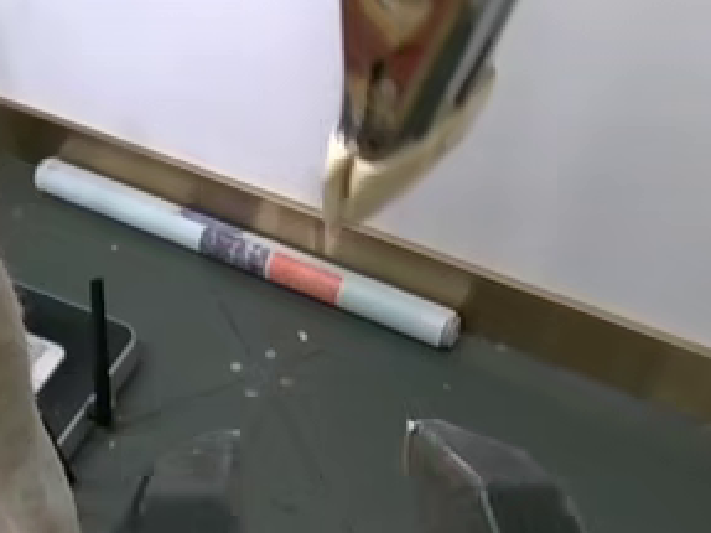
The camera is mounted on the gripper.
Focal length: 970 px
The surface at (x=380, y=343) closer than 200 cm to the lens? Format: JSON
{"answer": true}
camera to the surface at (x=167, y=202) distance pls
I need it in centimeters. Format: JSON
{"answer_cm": 131.9}
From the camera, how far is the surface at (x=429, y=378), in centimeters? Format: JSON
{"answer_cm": 116.8}
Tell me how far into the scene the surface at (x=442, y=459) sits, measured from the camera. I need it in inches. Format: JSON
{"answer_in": 3.6}
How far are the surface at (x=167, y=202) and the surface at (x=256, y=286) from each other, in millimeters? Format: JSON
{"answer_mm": 186}
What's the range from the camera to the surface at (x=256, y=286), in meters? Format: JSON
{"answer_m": 1.250}
